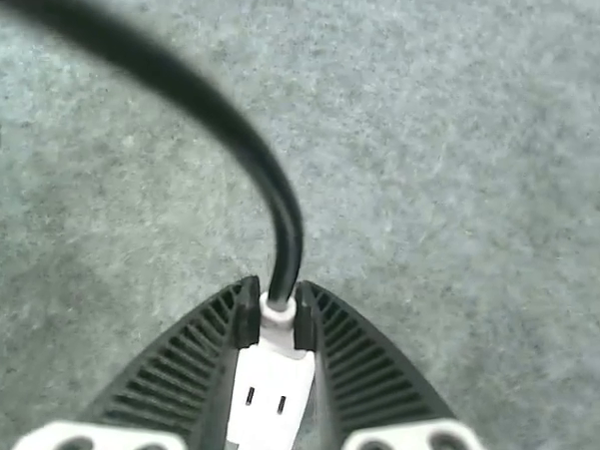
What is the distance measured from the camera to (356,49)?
0.225 meters

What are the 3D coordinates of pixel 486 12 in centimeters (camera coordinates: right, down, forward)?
(9.6, -10.9, 22.9)

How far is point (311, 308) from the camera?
4.71 inches

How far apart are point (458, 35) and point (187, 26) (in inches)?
5.44

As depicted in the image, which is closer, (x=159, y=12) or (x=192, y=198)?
(x=192, y=198)

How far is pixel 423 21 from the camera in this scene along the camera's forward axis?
0.751ft

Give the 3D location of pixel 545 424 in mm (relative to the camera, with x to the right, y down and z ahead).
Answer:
(98, 80, 178)

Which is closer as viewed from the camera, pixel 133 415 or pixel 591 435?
pixel 133 415

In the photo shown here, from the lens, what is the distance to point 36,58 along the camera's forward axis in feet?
0.750

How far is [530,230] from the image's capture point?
19.9cm

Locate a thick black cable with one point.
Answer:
(231, 142)

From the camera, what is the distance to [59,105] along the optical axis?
221 millimetres

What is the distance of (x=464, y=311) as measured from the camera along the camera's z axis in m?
0.191

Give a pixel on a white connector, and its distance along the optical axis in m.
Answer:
(268, 392), 0.164 m

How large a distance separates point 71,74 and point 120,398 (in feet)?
0.639

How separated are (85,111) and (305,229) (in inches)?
4.80

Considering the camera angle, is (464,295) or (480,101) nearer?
(464,295)

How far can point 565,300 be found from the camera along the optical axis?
19.1cm

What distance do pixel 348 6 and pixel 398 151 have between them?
0.084m
